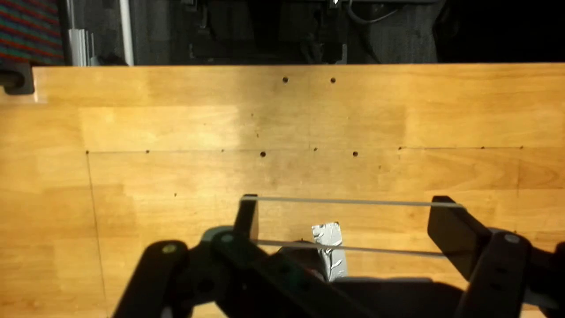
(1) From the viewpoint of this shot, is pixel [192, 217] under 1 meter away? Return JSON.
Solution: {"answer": true}
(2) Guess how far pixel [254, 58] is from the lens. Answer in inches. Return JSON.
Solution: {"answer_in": 55.2}
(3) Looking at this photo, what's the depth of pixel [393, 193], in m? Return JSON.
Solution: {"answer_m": 0.569}
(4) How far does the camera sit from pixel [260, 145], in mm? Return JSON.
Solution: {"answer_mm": 560}
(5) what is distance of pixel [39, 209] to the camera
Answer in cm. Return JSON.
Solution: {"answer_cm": 56.9}
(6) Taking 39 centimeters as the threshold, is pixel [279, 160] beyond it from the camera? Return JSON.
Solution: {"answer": true}
